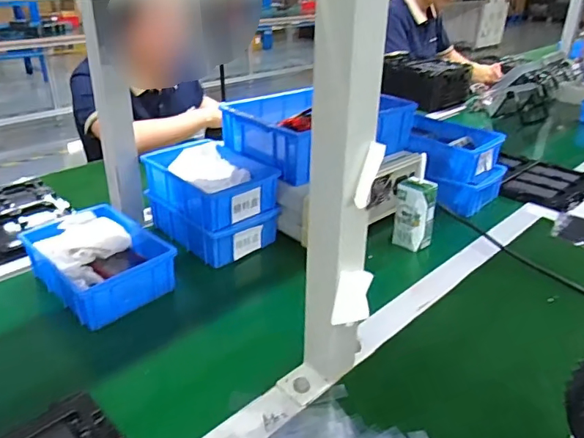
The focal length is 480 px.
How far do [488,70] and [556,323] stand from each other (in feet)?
5.062

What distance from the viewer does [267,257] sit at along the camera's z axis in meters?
0.769

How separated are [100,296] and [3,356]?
0.137 m

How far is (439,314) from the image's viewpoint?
2.110 ft

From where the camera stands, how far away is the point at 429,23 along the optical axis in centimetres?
209.9

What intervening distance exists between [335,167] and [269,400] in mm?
251

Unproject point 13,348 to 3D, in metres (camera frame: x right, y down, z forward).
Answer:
(-0.339, 0.157, 0.578)

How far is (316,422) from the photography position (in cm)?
47.2

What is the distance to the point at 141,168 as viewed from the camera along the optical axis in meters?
0.792

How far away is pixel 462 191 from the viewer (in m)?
0.875

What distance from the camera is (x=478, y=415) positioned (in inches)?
19.18

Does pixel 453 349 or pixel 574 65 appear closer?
pixel 453 349

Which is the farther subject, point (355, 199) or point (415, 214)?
point (415, 214)

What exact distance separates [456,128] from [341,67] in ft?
2.166

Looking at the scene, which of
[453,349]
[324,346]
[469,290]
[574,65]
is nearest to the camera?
[324,346]

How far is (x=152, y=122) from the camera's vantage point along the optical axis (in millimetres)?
1182

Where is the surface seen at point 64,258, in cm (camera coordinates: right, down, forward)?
(-30.3, 5.3, 62.9)

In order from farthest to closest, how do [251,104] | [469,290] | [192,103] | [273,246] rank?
[192,103] > [251,104] > [273,246] > [469,290]

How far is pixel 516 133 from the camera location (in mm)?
1520

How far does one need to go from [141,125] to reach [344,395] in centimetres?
87.7

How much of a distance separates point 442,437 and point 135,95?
106.7cm

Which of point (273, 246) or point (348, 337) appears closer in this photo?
point (348, 337)

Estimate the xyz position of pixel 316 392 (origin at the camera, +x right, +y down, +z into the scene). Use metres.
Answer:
(0.025, 0.179, 0.505)
